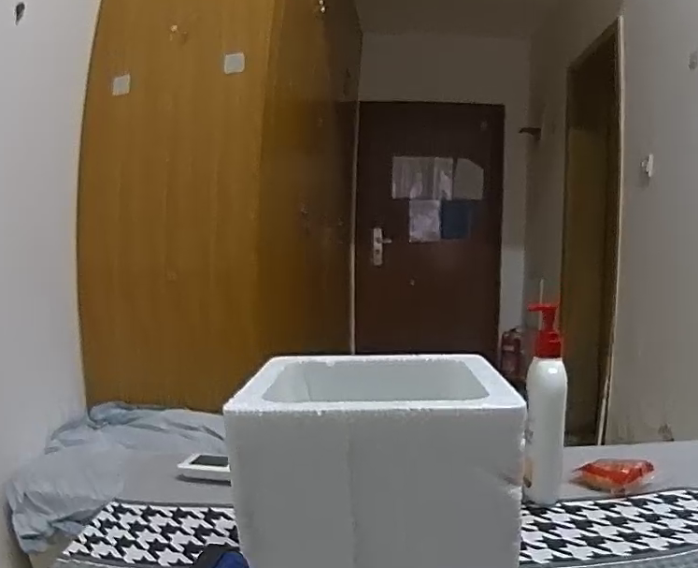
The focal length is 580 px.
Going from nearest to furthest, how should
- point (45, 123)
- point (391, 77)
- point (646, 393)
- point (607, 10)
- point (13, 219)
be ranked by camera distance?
point (13, 219) < point (45, 123) < point (646, 393) < point (607, 10) < point (391, 77)

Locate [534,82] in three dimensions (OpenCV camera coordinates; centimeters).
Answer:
(121.3, -144.7, 372.6)

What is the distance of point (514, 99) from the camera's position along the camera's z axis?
3.923m

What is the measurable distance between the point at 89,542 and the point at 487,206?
380.2 cm

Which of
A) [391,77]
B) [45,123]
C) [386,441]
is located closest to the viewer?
[386,441]

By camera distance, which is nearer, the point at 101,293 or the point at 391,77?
the point at 101,293

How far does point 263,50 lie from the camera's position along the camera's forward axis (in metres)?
1.532

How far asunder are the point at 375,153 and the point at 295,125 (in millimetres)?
2118

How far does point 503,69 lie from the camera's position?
12.876ft

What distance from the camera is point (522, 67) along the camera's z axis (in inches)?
153.82

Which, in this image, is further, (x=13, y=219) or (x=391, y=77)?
(x=391, y=77)

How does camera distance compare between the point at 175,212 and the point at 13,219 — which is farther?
the point at 175,212

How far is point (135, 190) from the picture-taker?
1587mm

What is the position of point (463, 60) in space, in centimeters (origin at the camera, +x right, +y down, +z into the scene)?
(75.7, -166.0, 395.7)

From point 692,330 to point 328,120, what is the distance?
195.2cm

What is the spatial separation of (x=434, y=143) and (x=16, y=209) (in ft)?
10.356

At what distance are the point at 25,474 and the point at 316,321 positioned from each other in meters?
1.578

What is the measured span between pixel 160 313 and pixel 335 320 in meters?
1.704

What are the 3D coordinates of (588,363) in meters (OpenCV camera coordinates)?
(1.268, 0.410, 2.852)

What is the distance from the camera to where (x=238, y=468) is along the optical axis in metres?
0.321

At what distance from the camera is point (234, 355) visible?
1.587m

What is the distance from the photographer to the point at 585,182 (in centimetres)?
280.6

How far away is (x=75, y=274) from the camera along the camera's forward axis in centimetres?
161.2
